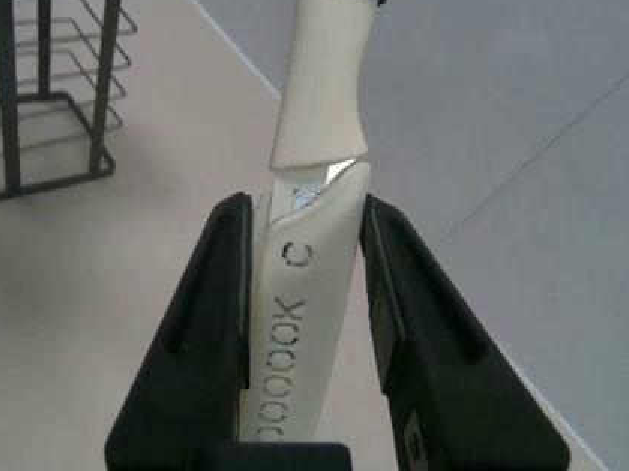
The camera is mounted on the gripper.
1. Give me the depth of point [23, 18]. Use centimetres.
52.5
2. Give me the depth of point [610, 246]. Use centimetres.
47.4
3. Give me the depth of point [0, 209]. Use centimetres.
38.3
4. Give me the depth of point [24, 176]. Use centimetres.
41.0
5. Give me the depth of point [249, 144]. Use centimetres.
59.1
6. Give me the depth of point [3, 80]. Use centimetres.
30.6
